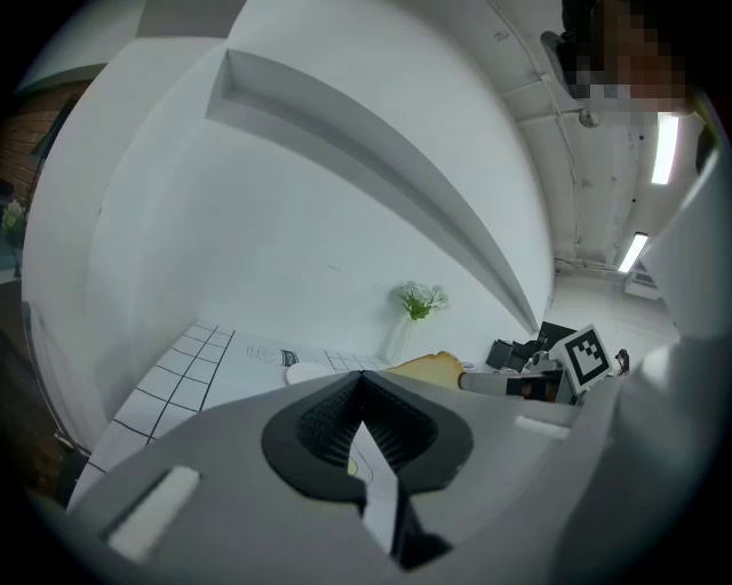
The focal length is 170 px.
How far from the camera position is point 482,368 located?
1.180 meters

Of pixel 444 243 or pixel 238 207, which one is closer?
pixel 238 207

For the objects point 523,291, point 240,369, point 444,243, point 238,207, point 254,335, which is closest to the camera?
point 240,369

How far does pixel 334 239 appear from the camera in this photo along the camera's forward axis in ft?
1.670

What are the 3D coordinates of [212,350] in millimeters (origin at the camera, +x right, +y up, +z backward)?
(-345, -136, -299)

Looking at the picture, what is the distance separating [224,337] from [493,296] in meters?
1.526

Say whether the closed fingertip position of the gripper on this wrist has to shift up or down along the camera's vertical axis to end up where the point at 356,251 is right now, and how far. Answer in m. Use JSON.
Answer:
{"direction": "up", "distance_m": 0.176}

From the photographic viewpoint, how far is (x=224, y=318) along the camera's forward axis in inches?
15.95

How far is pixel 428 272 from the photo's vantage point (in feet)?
2.376

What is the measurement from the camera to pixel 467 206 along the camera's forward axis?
572 mm

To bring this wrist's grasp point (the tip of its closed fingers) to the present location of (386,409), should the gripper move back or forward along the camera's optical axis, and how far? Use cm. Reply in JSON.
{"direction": "back", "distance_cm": 3.4}

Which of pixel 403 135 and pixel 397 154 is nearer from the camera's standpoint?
pixel 403 135

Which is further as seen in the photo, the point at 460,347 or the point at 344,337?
the point at 460,347

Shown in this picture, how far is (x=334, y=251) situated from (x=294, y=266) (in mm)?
128

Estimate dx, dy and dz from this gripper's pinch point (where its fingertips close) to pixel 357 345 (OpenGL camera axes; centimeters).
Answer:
(-4.1, -16.0, -52.4)

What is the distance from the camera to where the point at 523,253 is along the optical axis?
39.62 inches

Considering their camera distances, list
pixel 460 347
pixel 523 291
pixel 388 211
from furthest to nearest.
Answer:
pixel 523 291 > pixel 460 347 > pixel 388 211

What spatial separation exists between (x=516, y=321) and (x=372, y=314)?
6.722ft

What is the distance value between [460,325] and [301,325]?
2.938 ft

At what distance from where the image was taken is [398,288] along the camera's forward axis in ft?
2.183

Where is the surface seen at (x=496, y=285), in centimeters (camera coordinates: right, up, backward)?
(98.3, 3.4, -111.8)

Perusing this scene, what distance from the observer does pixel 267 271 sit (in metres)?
0.439

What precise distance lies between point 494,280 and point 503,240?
1.355ft

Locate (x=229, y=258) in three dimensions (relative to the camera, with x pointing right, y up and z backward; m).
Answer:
(-0.363, 0.082, -0.384)

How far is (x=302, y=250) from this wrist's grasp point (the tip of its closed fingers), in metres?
0.442

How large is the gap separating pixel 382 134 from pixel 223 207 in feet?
1.564

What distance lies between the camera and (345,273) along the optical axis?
55.2cm
